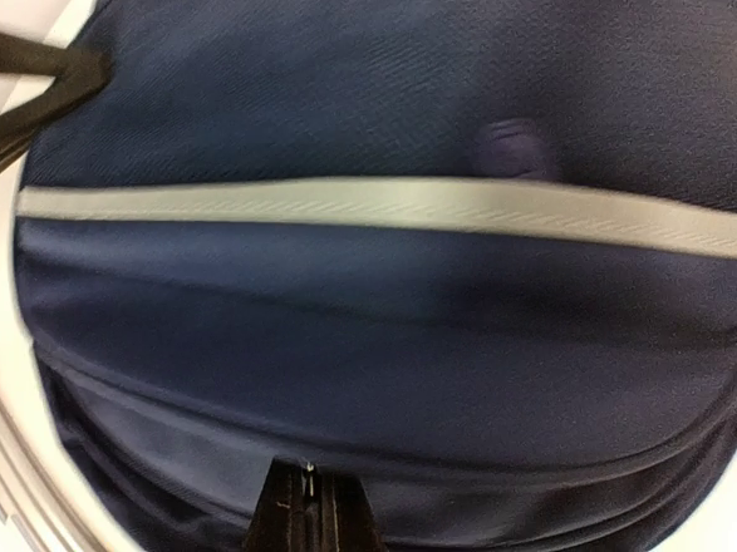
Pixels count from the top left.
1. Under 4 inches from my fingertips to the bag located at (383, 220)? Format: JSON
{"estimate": true}
